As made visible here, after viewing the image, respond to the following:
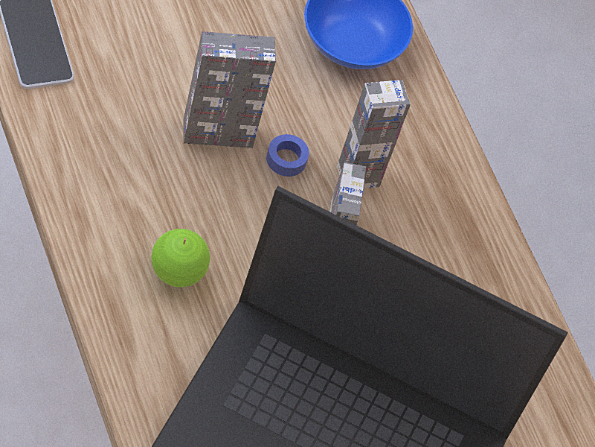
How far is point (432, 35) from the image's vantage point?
11.714ft

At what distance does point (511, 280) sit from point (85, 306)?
532 mm

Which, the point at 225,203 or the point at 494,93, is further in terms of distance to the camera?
the point at 494,93

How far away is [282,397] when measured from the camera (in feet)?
7.309

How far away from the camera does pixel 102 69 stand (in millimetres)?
2452

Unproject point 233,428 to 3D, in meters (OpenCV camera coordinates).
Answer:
(-0.074, 0.234, 2.195)

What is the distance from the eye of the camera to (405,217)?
241.0 cm

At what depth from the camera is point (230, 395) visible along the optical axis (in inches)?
87.24

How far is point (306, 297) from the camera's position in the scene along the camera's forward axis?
2.227m

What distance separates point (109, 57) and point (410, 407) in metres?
0.609

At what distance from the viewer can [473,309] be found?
2.115m

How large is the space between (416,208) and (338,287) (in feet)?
0.887

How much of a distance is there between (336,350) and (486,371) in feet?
0.637

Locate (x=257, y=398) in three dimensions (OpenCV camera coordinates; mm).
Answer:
(-46, 203, 2220)

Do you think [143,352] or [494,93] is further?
[494,93]

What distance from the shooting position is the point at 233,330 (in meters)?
2.265

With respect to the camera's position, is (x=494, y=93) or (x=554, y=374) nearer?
(x=554, y=374)

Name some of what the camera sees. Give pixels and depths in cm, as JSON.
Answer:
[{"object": "laptop", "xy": [359, 349], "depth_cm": 225.1}, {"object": "bowl", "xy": [359, 30], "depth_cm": 255.5}]
